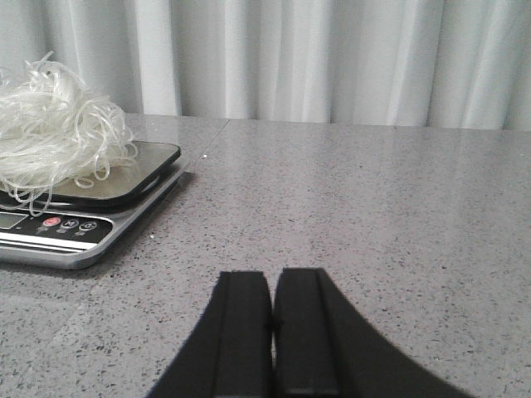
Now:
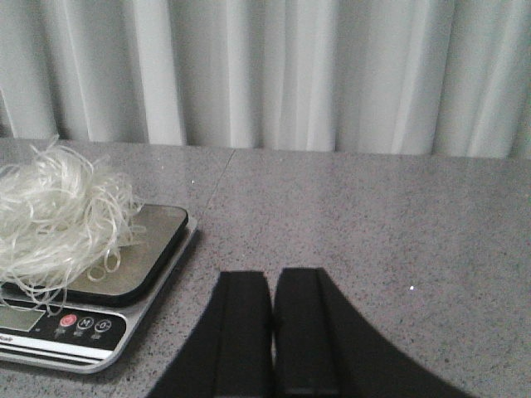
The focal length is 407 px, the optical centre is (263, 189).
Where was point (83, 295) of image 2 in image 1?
[68, 198]
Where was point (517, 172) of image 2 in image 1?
[510, 142]
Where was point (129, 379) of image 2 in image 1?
[112, 276]
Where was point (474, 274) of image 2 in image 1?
[471, 209]
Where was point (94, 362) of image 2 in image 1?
[77, 251]
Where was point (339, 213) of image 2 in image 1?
[334, 165]
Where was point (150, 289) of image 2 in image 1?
[139, 202]
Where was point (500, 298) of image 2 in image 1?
[498, 227]
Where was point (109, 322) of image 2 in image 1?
[94, 224]
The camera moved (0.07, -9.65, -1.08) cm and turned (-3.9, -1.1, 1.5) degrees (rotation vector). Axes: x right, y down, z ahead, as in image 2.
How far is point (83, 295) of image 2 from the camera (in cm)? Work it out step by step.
Same point in image 1: (68, 198)
Lens distortion: small
Corrected for the turn = (68, 198) rotated by (3.9, 1.1, -1.5) degrees = (77, 175)
Shift in y = 175 - 295 = -120 px
Pixels from centre = 175 - 189 = -14 px
Depth = (focal length × move down - pixels from centre × move ahead) / shift = (407 × (-9.65) - (-14) × (-1.08)) / (-120) = (-3927.55 - 15.12) / (-120) = -3942.67 / (-120) = 32.9 cm
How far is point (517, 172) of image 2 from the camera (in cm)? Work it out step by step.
Same point in image 1: (510, 142)
Lens distortion: small
Corrected for the turn = (510, 142) rotated by (3.9, 1.1, -1.5) degrees = (522, 106)
Shift in y = 106 - 172 = -66 px
Pixels from centre = 106 - 189 = -83 px
Depth = (focal length × move down - pixels from centre × move ahead) / shift = (407 × (-9.65) - (-83) × (-1.08)) / (-66) = (-3927.55 - 89.64) / (-66) = -4017.19 / (-66) = 60.9 cm
